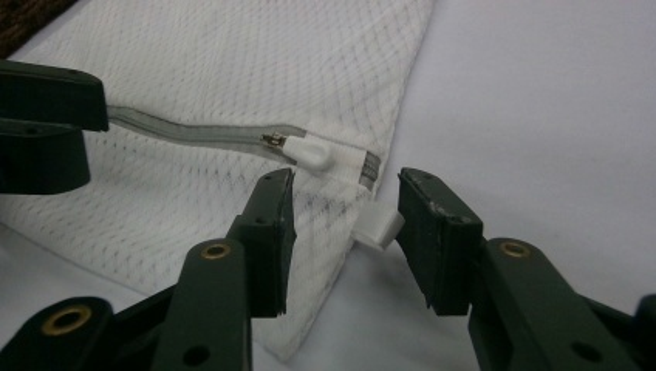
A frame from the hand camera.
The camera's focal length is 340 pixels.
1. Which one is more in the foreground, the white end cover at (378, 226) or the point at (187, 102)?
The white end cover at (378, 226)
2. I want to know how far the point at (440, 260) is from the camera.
7.3 centimetres
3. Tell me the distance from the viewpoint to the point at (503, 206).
11.7 centimetres
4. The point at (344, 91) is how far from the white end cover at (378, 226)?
8.8 centimetres
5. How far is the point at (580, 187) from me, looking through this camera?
11.5 centimetres
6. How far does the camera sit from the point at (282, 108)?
16.2 centimetres
